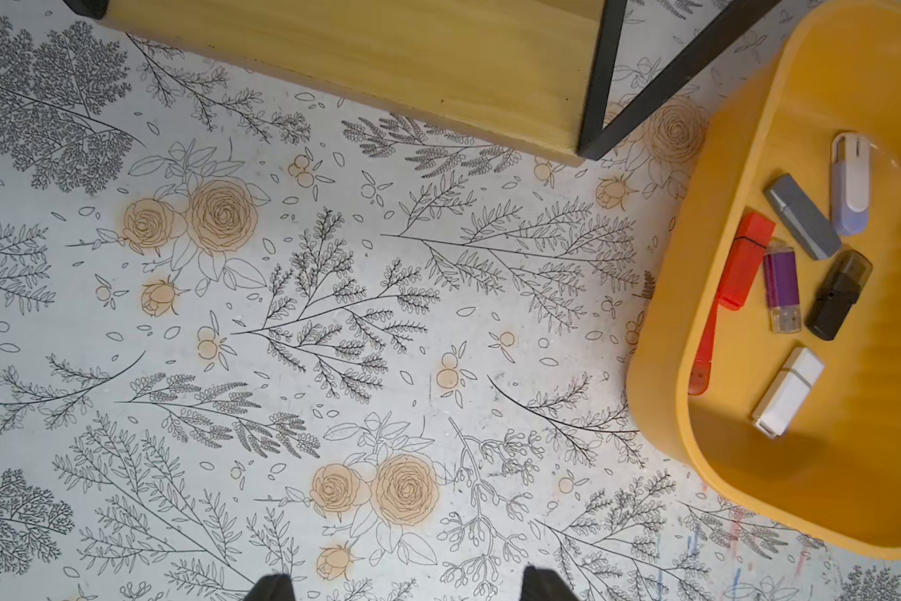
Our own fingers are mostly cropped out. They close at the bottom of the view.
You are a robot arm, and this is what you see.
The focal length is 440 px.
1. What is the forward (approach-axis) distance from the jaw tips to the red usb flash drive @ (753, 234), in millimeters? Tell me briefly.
The red usb flash drive @ (753, 234): 200 mm.
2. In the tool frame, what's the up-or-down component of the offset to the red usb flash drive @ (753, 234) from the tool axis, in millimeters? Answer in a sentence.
I'd say 21 mm up.
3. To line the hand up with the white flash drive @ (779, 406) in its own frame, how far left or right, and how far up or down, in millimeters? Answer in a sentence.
Move 229 mm right and 66 mm down.
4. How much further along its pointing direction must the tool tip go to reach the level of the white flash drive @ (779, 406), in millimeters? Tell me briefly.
157 mm in the pointing direction.
